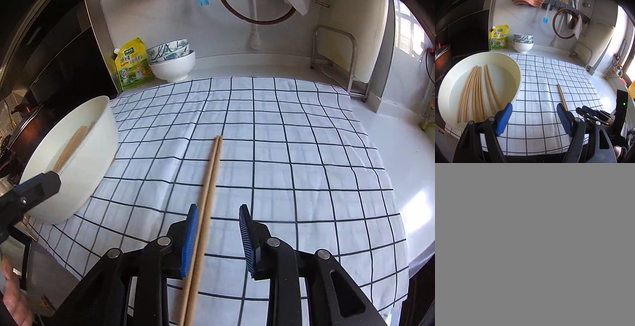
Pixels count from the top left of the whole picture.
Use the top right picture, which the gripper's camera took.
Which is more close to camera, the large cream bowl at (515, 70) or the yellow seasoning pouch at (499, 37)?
The large cream bowl
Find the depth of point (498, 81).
23 centimetres
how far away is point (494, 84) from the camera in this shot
22 centimetres
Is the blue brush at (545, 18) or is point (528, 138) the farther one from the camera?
The blue brush at (545, 18)
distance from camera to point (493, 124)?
6 centimetres
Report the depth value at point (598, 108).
26 centimetres
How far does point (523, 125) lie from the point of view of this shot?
18 centimetres
